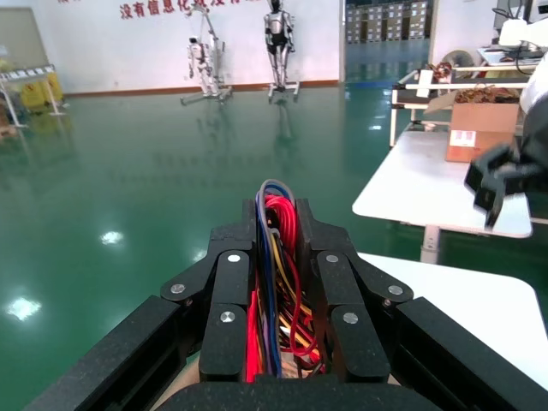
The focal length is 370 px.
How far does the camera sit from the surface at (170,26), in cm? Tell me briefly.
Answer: The depth of the surface at (170,26) is 654.2 centimeters.
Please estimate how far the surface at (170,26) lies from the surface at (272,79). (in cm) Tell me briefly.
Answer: From the surface at (170,26) to the surface at (272,79) it is 202.7 centimeters.
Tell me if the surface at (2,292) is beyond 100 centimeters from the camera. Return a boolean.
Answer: true
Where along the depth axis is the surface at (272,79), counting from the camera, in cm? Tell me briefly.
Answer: The camera is separated from the surface at (272,79) by 674.6 centimeters.
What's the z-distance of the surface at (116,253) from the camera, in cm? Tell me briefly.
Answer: The distance from the camera to the surface at (116,253) is 249.5 centimeters.
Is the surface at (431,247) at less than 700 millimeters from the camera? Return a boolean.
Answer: false
